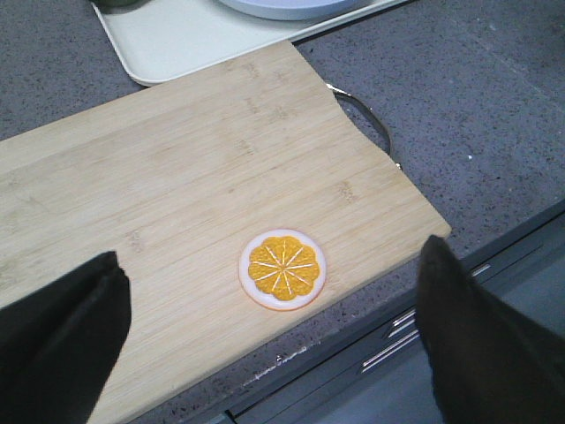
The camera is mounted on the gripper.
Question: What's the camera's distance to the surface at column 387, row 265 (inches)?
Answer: Around 11.6 in.

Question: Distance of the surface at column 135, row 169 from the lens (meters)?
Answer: Depth: 0.335 m.

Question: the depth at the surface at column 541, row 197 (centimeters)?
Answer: About 33.9 cm.

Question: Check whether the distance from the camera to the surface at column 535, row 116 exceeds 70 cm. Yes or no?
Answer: No.

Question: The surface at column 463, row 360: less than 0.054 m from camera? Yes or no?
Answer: No.

